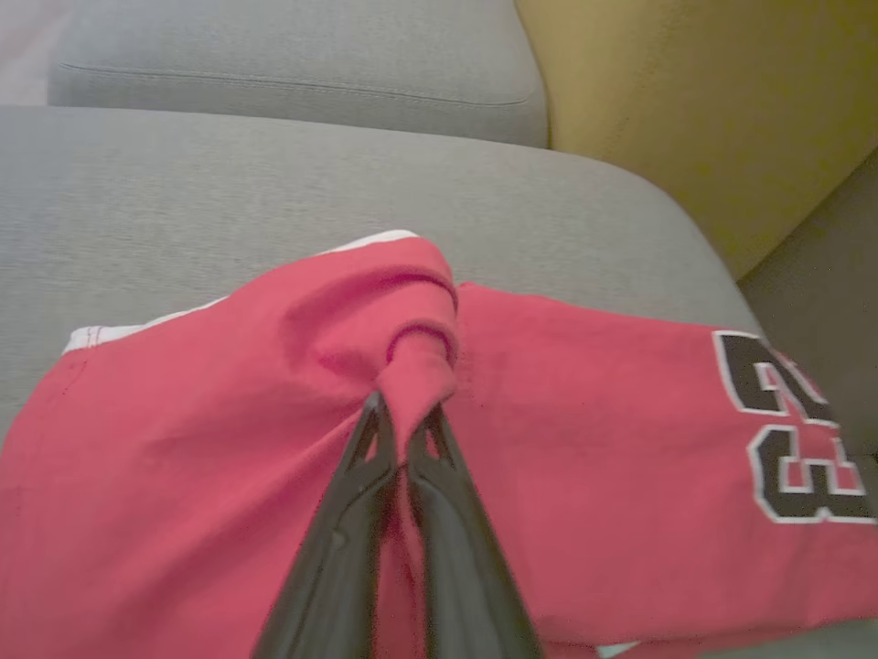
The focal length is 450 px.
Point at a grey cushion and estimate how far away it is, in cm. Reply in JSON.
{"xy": [409, 65], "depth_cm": 47.7}
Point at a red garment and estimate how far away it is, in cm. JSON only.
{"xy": [648, 451], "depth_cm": 19.8}
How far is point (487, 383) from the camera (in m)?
0.199
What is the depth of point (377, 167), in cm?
32.6
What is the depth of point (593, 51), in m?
0.455
